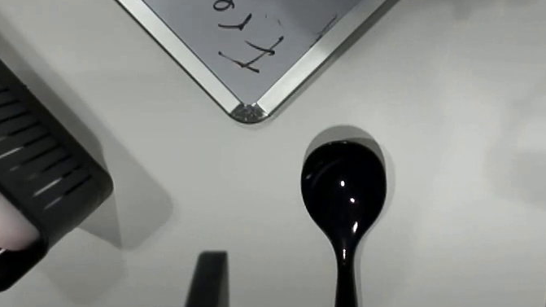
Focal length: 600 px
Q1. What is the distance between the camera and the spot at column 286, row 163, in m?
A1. 0.419 metres

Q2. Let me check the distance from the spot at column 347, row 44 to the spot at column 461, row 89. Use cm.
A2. 7.9 centimetres

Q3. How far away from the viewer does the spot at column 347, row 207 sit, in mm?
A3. 408 millimetres

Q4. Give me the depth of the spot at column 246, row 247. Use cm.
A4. 44.0 centimetres

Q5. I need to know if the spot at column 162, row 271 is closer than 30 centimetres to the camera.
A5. no

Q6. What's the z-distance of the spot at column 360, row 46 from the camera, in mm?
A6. 393 millimetres

